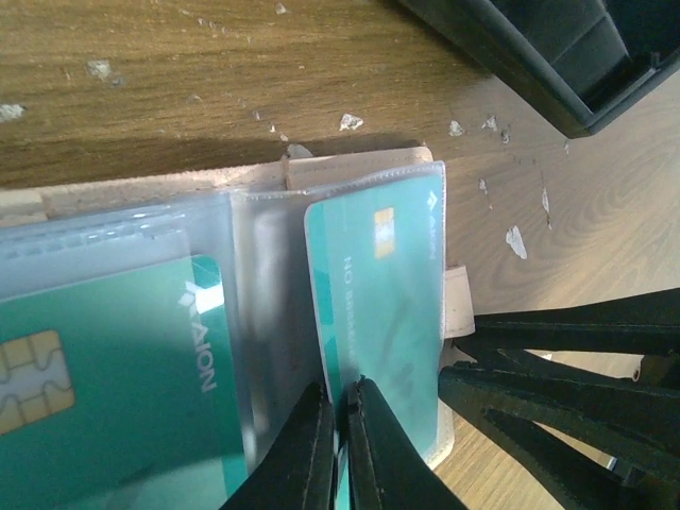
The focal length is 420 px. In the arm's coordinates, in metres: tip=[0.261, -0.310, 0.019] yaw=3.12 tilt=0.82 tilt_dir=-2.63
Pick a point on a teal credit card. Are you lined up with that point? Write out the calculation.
Teal credit card: pixel (119, 409)
Where the gripper would land, going straight down: (341, 408)
Error right in the picture: about -0.045 m
Error up in the picture: about 0.013 m
Picture right, in the arm's axes = (cos(yaw), sin(yaw)) = (cos(3.12), sin(3.12)) = (-1.000, 0.022)
Picture up, in the arm's axes = (-sin(yaw), cos(yaw)) = (-0.022, -1.000)
Move = error right * picture right + error up * picture up = -0.045 * (-1.000, 0.022) + 0.013 * (-0.022, -1.000) = (0.045, -0.014) m
Goal = tip + move = (0.261, -0.310) + (0.045, -0.014) = (0.306, -0.324) m
Length of the move = sqrt(0.045^2 + (-0.014)^2) = 0.047 m
Lined up (within 0.02 m)? 0.047 >= 0.02, so no
